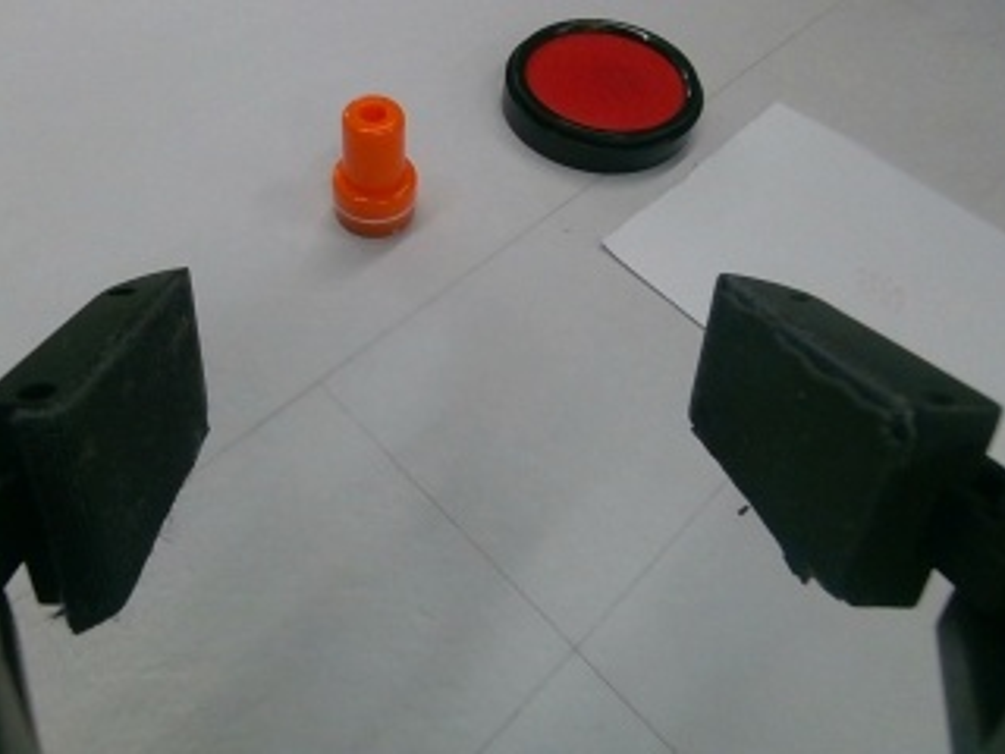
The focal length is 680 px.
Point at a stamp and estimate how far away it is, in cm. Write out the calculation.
Pixel: (372, 168)
Opposite edges: (375, 95), (375, 237)
Apparent size = 237 - 95 = 142 px
Physical size ≈ 4.0 cm
Depth = focal length × physical size / apparent size = 680 × 4.0 / 142 = 19.2 cm
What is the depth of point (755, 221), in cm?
22.0
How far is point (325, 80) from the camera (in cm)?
24.9
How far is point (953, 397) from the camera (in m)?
0.071
